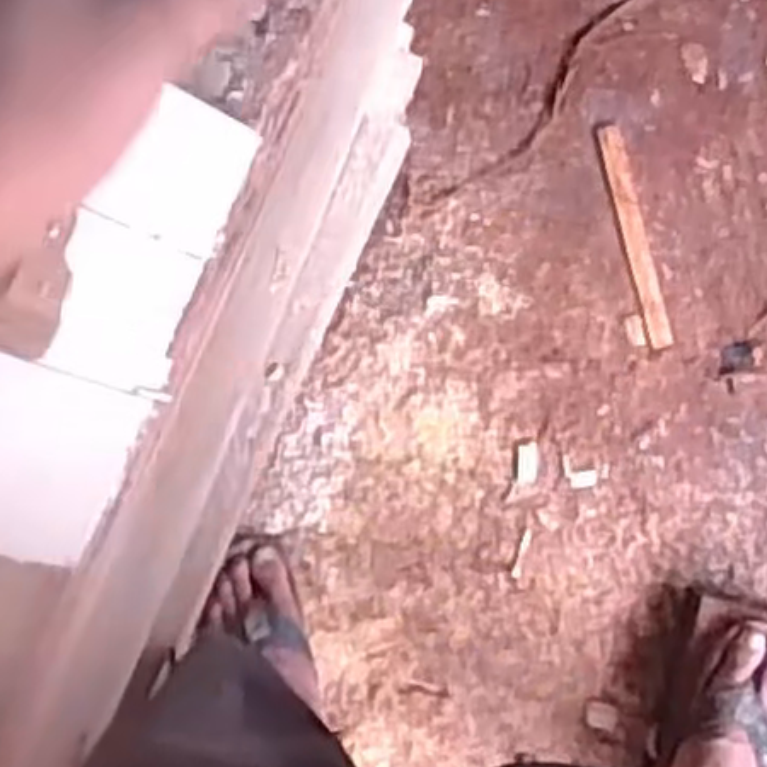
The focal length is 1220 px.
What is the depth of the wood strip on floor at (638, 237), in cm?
129.8
